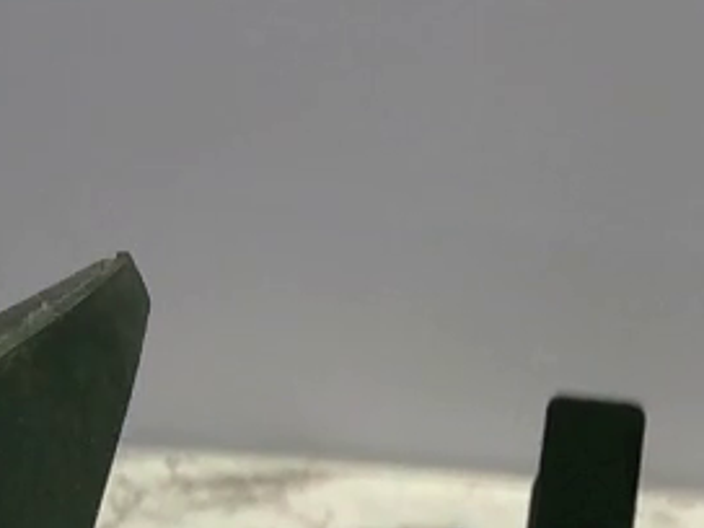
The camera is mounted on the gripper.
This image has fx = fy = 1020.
(1) distance camera point (148,151)
Solution: about 75.4 centimetres
(2) So how far away from us is point (319,441) in this picture?
Solution: about 86.8 centimetres
(3) how far away is point (260,296) from the camera in this shot
Solution: about 80.8 centimetres
(4) Is point (260,293) in excess of 100 centimetres from the lens? Answer yes or no.
Solution: no
